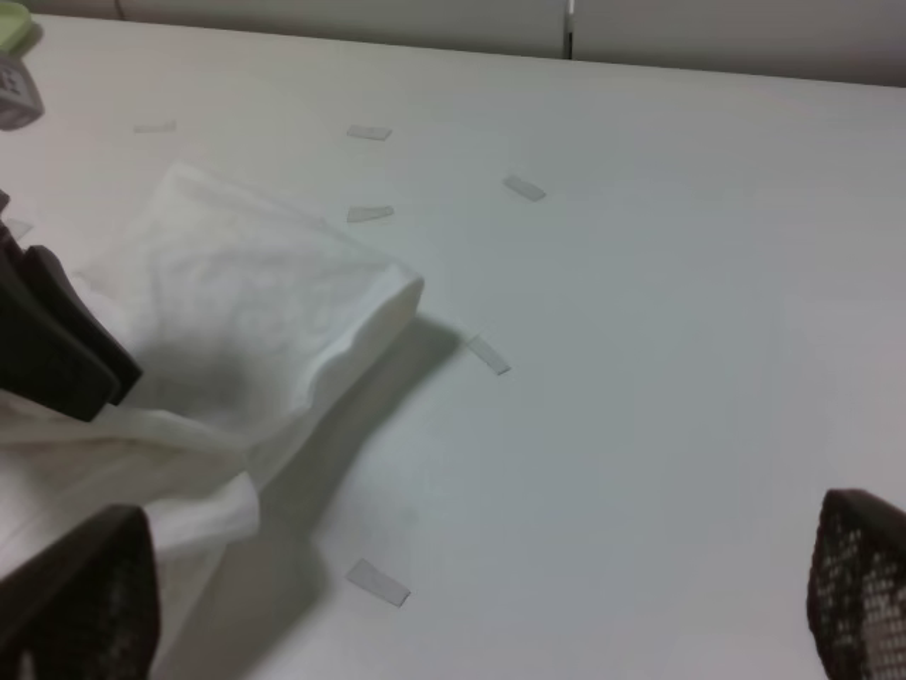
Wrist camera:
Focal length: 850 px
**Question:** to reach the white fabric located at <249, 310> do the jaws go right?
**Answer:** No

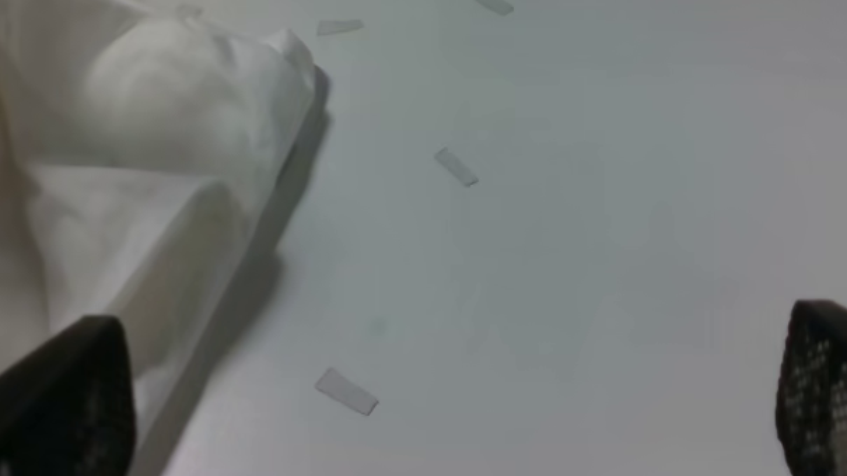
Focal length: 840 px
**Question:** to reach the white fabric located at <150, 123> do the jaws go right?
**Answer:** No

